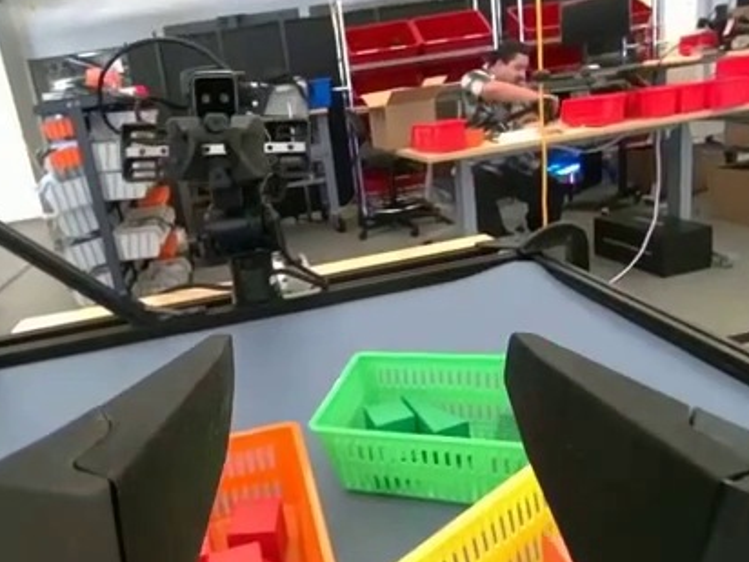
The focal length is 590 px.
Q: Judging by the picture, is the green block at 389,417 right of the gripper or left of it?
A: Right
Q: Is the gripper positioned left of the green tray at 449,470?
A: Yes
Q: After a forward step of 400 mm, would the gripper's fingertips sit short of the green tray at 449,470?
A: No
